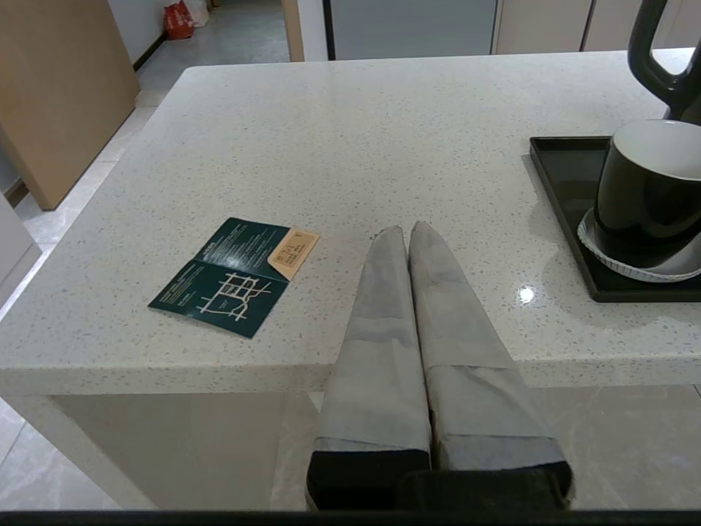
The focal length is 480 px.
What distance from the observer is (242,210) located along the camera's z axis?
0.484 metres

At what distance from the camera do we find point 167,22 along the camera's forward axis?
3305 millimetres

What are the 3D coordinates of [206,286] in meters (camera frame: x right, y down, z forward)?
(-0.122, 0.020, 0.404)

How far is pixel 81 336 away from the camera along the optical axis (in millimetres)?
380

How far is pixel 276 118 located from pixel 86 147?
1.994 metres

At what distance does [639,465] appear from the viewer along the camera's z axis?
106.0cm

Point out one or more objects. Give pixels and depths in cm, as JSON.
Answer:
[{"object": "cup", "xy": [654, 189], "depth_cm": 32.8}]

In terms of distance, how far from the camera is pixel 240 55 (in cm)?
313.6

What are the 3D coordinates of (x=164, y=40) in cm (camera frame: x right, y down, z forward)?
(-130.3, -156.2, 336.7)

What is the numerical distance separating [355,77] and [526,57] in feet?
0.916

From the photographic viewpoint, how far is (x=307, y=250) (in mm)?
434

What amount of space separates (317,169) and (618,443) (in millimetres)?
1027

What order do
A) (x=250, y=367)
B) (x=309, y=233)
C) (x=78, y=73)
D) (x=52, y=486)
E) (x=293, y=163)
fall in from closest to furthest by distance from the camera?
(x=250, y=367)
(x=309, y=233)
(x=293, y=163)
(x=52, y=486)
(x=78, y=73)

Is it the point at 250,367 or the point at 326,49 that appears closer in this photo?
the point at 250,367

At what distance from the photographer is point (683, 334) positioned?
346 mm

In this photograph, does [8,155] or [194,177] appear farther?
[8,155]

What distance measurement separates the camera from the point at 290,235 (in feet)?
1.475

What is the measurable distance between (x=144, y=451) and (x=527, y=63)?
75.3 cm
